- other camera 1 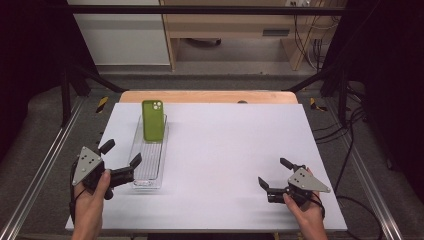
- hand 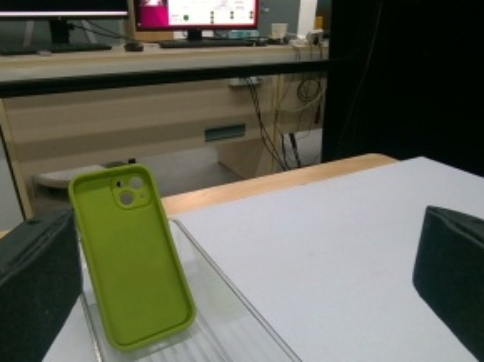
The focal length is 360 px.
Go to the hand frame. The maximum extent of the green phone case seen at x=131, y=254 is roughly 16.0cm.
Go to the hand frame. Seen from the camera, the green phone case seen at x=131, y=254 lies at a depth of 31.2cm.
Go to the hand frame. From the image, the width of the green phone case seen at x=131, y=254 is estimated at 7.5cm.
